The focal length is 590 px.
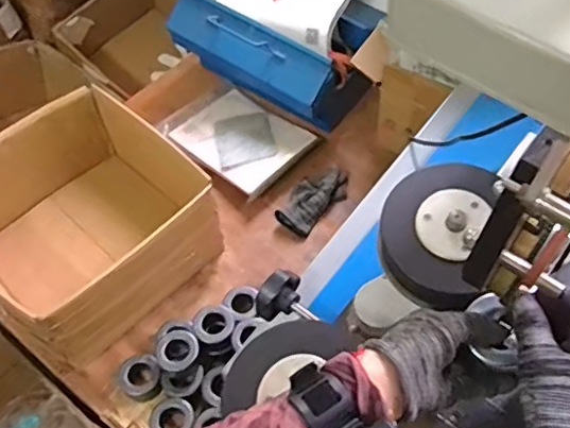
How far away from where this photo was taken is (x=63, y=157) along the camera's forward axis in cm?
104.3

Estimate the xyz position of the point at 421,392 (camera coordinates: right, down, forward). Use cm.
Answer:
(10.3, 13.2, 43.3)

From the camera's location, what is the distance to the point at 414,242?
20.79 inches

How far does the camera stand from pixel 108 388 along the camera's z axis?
886 mm

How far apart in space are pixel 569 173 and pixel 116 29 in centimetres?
135.8

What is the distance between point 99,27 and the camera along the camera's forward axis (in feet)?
4.894

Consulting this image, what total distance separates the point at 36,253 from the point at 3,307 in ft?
0.674

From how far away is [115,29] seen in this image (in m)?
1.535

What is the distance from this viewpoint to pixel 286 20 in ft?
3.516

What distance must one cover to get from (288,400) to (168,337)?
0.488m

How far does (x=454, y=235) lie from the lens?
20.27 inches

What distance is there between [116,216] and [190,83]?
38.6 centimetres

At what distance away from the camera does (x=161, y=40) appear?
160.7 cm

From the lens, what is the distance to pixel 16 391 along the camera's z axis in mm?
1107

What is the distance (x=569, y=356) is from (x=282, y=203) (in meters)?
0.698

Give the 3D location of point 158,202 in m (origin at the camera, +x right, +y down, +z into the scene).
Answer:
(-0.209, -0.021, 1.006)

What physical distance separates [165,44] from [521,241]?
1371mm

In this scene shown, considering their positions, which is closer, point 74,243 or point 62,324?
point 62,324

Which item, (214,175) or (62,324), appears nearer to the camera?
(62,324)

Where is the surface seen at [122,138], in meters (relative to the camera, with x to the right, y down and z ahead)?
(-0.280, -0.133, 1.048)
